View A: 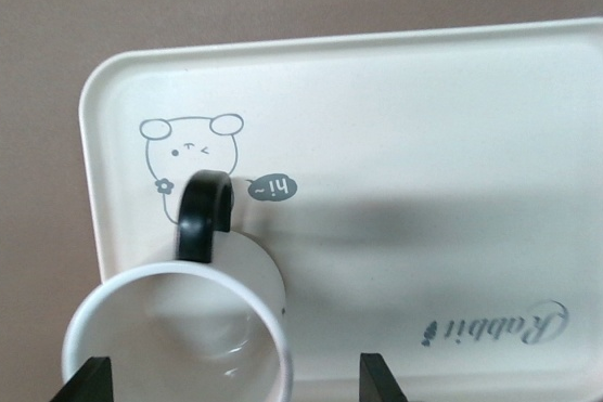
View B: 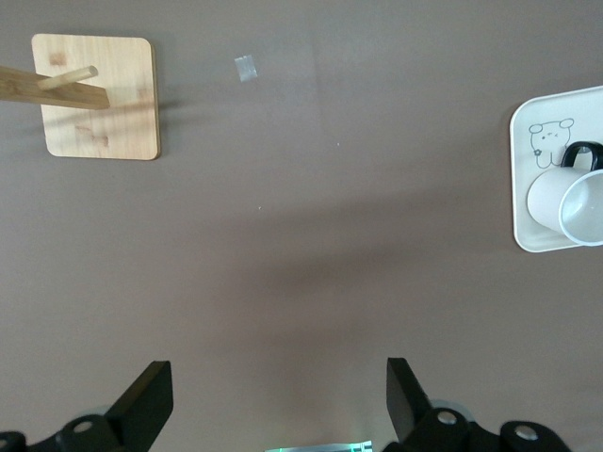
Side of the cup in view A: left.
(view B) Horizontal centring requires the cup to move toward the left.
